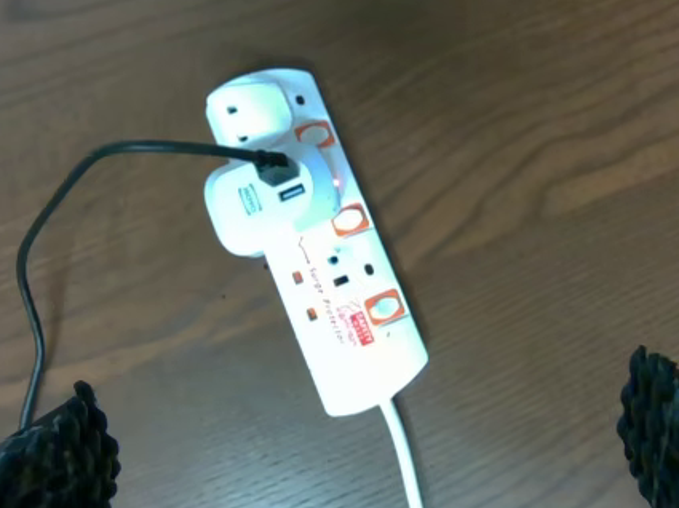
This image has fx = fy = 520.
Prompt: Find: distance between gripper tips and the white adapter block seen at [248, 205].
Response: 19.1cm in a straight line.

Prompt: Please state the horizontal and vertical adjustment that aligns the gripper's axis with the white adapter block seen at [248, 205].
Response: To line the gripper up with the white adapter block seen at [248, 205] in its own frame, it should move 5.4cm to the left and 2.7cm down.

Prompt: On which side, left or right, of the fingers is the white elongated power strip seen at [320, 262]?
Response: Looks like left.

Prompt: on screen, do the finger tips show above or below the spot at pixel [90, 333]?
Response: In the frame, the finger tips are below the spot at pixel [90, 333].

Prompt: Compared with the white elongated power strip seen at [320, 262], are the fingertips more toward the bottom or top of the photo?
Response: The fingertips are closer to the bottom edge than the white elongated power strip seen at [320, 262].

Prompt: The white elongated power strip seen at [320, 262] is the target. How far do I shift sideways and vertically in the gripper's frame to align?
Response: Move the gripper 1.7cm to the left and 6.7cm down.

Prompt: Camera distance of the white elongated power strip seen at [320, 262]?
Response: 29.9cm from the camera.

